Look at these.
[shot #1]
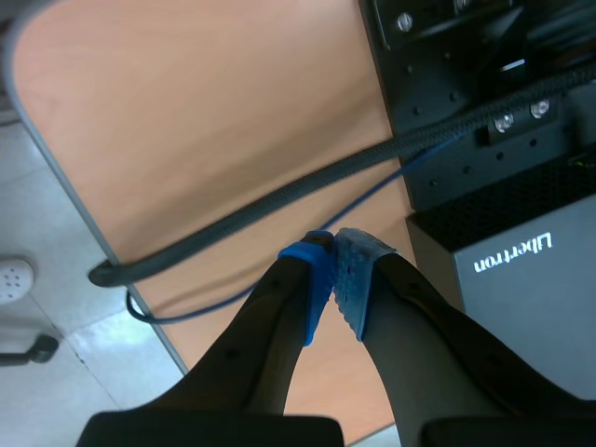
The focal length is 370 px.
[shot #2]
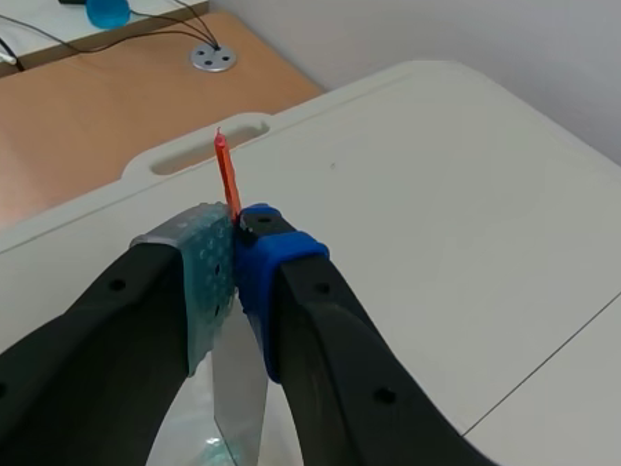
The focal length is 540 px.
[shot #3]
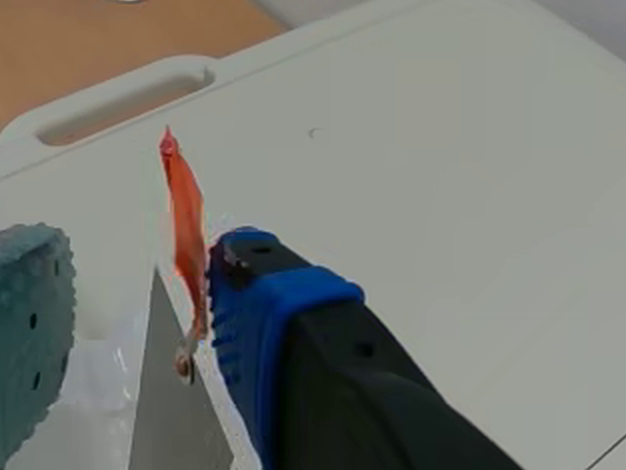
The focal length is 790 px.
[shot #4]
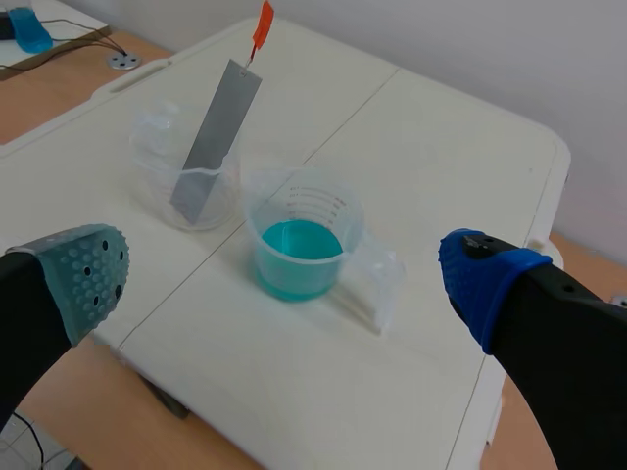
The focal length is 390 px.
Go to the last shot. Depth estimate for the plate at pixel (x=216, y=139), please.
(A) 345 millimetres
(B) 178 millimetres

A

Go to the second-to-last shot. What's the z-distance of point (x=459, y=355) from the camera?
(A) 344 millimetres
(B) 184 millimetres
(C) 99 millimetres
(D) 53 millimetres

A

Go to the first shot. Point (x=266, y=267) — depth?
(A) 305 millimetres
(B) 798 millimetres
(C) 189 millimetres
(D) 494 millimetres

A

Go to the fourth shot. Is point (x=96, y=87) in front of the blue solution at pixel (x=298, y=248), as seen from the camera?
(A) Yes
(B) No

B

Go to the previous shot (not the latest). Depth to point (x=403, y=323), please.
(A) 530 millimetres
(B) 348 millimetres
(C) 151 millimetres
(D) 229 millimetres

B

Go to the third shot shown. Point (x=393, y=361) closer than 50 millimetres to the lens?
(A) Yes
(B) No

B

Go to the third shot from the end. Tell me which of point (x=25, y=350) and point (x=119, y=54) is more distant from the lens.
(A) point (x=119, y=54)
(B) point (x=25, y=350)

A

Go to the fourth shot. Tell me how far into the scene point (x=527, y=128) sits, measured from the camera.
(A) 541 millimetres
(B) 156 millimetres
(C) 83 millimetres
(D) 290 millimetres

A

